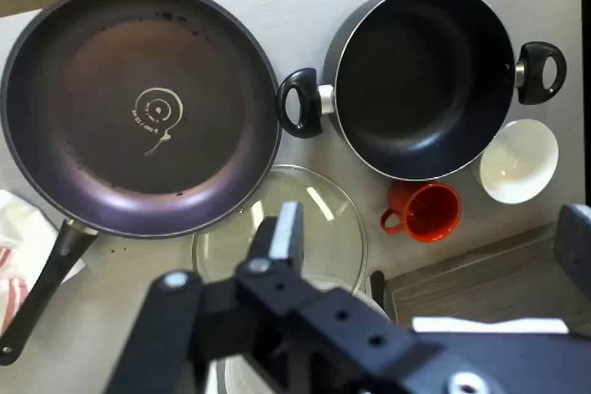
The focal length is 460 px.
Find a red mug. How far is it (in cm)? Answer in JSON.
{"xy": [433, 214], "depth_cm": 71.4}
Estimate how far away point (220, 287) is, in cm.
11.5
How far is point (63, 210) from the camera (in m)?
0.551
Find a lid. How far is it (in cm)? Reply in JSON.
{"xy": [328, 232], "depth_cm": 70.4}
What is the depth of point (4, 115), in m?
0.510
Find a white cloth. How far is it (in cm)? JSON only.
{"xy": [2, 251], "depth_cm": 57.4}
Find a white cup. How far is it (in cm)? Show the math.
Pixel: (520, 161)
Edge pixels: (492, 198), (547, 126)
Size in the image = √((547 - 492)² + (198 - 126)²) = 91 px
Real size ≈ 13.8 cm
Depth = focal length · real size / size in the image = 460 · 13.8 / 91 = 69.8 cm
